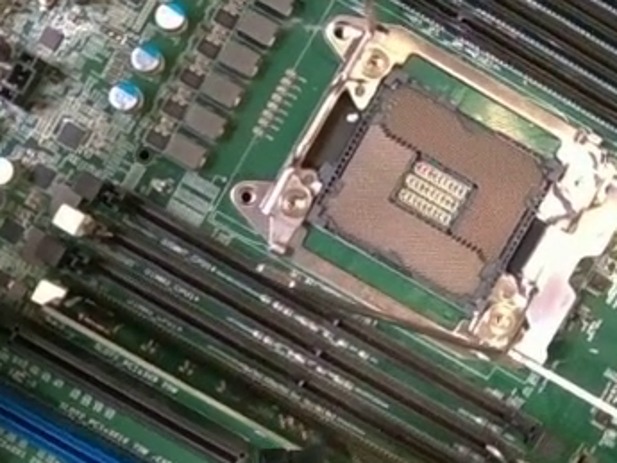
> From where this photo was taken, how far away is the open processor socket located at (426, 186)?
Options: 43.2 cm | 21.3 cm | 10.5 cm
21.3 cm
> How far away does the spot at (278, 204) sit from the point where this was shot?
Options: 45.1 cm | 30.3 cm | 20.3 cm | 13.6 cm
20.3 cm
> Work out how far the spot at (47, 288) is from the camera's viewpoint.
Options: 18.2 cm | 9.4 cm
18.2 cm
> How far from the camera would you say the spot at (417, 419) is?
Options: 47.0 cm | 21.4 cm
21.4 cm
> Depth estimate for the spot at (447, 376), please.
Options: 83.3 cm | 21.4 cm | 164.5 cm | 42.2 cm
21.4 cm
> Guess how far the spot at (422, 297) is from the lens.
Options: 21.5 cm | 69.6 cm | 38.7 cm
21.5 cm
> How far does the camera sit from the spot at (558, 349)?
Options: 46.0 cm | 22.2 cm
22.2 cm
